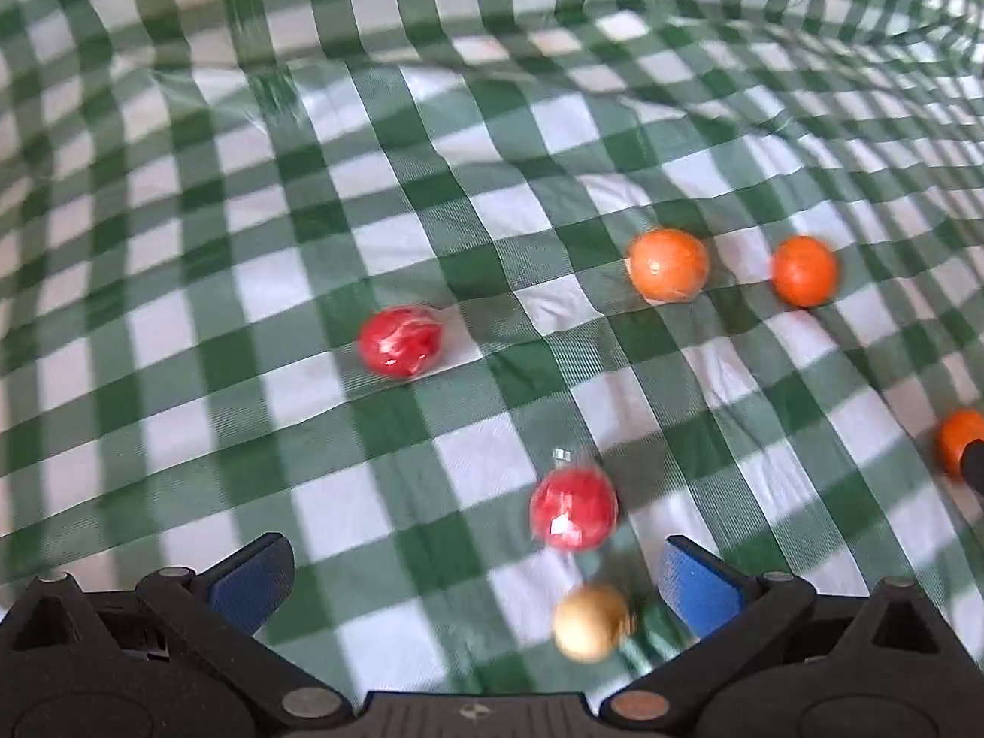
### How much is the width of the red fruit at <573, 509>?
A) 6.6 cm
B) 13.6 cm
C) 3.2 cm
D) 28.3 cm
C)

### The red fruit at <573, 509> is how far from the camera?
A) 18.8 cm
B) 29.6 cm
C) 46.8 cm
D) 73.8 cm
A)

### Which of these two is further from the camera: the green checked cloth at <195, 279>, the tan fruit at <591, 621>?
A) the tan fruit
B) the green checked cloth
B)

### how far is the red fruit at <573, 509> from the green checked cloth at <195, 279> in real life
A) 20.5 cm
B) 13.5 cm
A)

